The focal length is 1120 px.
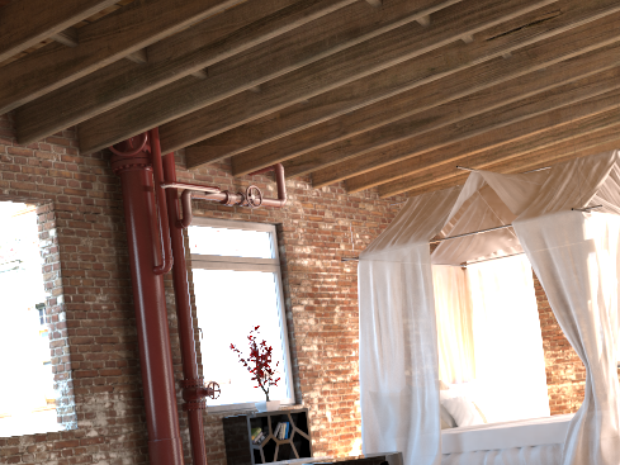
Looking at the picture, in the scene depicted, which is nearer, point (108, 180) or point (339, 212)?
point (108, 180)

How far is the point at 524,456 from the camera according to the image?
8665mm

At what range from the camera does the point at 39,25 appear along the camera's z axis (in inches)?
276

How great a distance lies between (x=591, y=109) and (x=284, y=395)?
13.1 ft

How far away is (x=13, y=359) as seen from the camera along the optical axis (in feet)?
87.1

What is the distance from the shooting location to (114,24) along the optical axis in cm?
748

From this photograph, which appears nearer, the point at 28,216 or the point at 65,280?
the point at 65,280

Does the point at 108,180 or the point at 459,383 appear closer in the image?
the point at 108,180

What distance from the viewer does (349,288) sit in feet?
39.0

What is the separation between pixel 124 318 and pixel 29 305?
57.4 feet

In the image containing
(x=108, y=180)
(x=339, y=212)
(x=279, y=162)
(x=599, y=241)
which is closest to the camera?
(x=599, y=241)

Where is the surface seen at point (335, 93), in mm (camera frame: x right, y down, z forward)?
(213, -1124, 9328)

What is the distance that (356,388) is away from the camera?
1167 cm

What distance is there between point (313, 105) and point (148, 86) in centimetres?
175

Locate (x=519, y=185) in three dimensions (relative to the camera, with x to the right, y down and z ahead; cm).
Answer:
(177, -40, 944)

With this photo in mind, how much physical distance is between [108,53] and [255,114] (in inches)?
71.0

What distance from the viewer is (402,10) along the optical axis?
7.51 m

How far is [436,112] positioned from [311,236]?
2144 mm

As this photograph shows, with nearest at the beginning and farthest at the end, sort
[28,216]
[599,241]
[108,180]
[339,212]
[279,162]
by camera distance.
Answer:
[599,241]
[108,180]
[279,162]
[339,212]
[28,216]

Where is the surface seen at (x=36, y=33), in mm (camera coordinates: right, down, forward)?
(-1596, -1153, 7026)

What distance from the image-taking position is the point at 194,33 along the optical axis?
25.8ft

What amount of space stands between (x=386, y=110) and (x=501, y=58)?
3.84ft

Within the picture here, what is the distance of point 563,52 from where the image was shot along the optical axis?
8682mm
